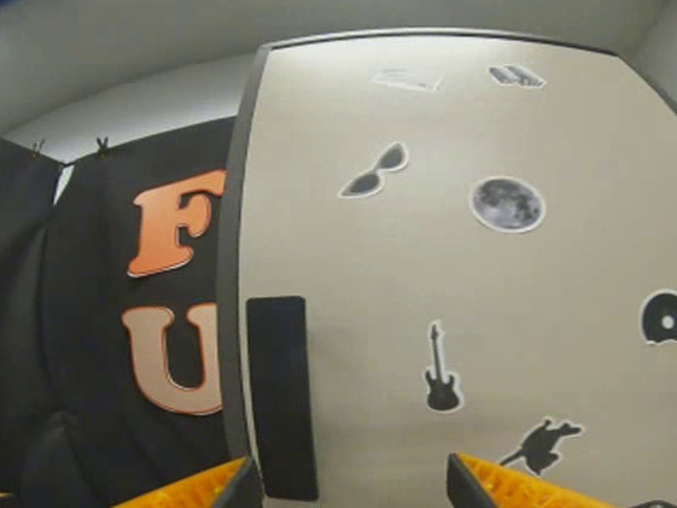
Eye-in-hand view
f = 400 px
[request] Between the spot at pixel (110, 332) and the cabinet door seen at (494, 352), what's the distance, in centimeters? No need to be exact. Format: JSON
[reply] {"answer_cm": 80}
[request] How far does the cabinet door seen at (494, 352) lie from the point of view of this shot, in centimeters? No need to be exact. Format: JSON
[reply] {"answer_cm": 20}
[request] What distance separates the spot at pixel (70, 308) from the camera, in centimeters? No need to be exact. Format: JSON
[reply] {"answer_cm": 72}
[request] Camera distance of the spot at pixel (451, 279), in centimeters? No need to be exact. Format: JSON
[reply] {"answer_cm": 23}
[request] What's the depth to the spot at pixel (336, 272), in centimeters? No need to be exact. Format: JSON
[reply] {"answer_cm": 24}
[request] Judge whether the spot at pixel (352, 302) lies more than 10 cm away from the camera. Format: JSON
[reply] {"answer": true}
